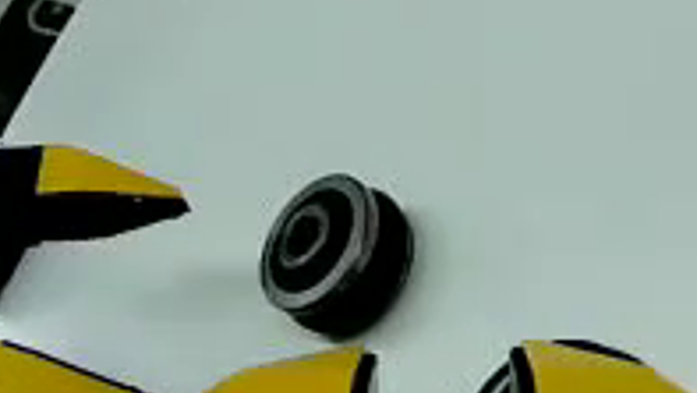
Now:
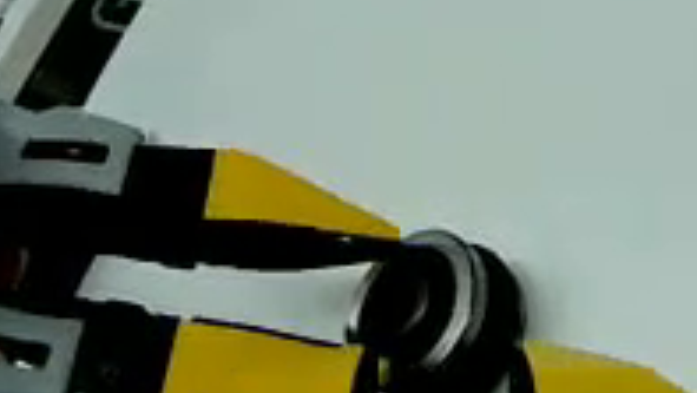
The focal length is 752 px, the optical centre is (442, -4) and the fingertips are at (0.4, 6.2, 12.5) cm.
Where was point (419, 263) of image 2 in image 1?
[323, 204]
